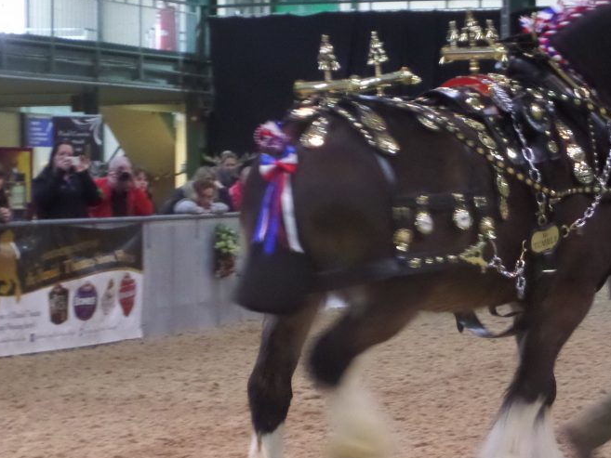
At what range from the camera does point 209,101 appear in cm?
2354

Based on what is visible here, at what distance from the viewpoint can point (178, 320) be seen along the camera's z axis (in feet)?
40.5

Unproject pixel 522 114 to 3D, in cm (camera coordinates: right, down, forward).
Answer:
(86, -46, 534)

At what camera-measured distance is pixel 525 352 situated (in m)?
5.26

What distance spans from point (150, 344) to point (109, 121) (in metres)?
14.1

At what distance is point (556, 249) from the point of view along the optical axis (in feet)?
17.2

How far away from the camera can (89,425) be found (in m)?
7.73

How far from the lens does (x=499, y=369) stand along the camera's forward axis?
9607 mm

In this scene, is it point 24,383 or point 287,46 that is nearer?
point 24,383

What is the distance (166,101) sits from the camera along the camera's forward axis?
2397 centimetres

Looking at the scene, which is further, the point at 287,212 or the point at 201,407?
the point at 201,407

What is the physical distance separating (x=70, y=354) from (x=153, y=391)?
1.95 metres

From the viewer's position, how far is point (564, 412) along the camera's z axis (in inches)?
305

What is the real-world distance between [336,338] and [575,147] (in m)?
1.39

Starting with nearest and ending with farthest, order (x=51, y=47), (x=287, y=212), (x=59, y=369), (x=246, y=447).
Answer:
(x=287, y=212) → (x=246, y=447) → (x=59, y=369) → (x=51, y=47)

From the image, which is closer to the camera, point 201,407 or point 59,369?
point 201,407

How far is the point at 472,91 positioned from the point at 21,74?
14.6m

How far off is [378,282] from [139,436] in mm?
3027

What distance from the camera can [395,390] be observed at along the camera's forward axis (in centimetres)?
878

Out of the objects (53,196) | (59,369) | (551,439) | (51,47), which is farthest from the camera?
(51,47)

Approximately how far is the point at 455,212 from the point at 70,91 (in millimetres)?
17651

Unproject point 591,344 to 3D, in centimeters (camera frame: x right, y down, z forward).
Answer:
(232, 94, 1085)

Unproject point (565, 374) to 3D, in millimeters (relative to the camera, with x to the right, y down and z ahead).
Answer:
(1786, 1002, 9173)
